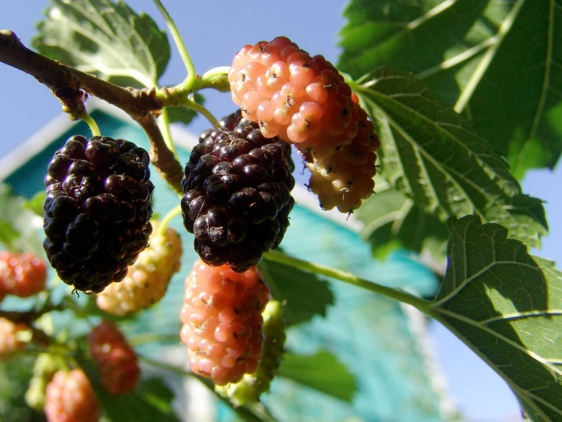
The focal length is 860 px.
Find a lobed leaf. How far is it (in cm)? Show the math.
Location: (444, 157)
Edge pixels: (359, 83), (540, 244)
Apparent size = √((540 − 359)² + (244 − 83)²) = 242 px
True size ≈ 4.0 cm
Depth = focal length × true size / apparent size = 860 × 4.0 / 242 = 14.2 cm
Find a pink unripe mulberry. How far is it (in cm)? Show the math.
Location: (224, 321)
Edge pixels: (224, 266), (224, 383)
Apparent size = 383 − 266 = 117 px
True size ≈ 1.7 cm
Depth = focal length × true size / apparent size = 860 × 1.7 / 117 = 12.5 cm
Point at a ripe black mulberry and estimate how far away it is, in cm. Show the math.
Location: (238, 193)
Edge pixels: (231, 267), (239, 112)
Apparent size = √((239 − 231)² + (267 − 112)²) = 155 px
True size ≈ 2.0 cm
Depth = focal length × true size / apparent size = 860 × 2.0 / 155 = 11.1 cm
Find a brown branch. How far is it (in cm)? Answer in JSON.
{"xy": [64, 83], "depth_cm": 11.2}
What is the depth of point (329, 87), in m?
0.111
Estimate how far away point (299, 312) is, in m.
0.189
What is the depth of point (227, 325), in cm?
12.1
